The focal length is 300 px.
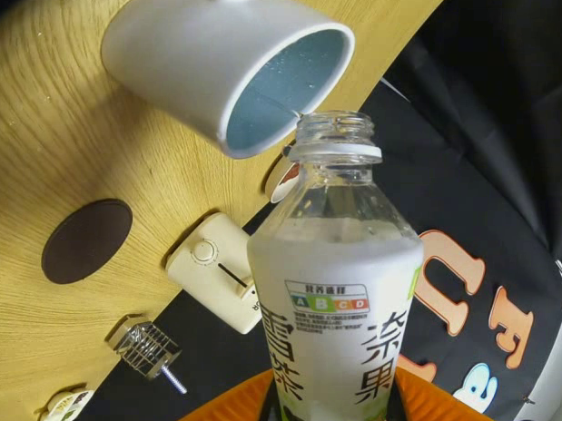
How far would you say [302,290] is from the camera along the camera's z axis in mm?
76

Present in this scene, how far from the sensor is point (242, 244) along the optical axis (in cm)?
41.5

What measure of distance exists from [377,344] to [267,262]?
0.146 ft

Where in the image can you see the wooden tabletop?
[19,179]

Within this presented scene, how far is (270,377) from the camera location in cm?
11.7

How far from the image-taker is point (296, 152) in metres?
0.094

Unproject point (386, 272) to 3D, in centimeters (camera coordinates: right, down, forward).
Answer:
(2.7, 1.9, 7.3)

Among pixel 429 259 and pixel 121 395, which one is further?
pixel 429 259

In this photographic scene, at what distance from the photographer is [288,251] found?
7.7cm

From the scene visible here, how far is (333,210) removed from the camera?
0.084 metres

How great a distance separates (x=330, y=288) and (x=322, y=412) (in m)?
0.062

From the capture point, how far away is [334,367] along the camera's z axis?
0.080 meters

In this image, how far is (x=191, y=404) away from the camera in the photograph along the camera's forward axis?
50.6 centimetres

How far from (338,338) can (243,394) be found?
2.39 inches

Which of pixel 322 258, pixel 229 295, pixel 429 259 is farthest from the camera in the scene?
pixel 429 259

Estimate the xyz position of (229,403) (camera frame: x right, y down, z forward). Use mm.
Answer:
(-25, 85, 93)

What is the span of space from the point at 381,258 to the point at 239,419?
8.4 centimetres

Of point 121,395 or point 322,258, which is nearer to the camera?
point 322,258
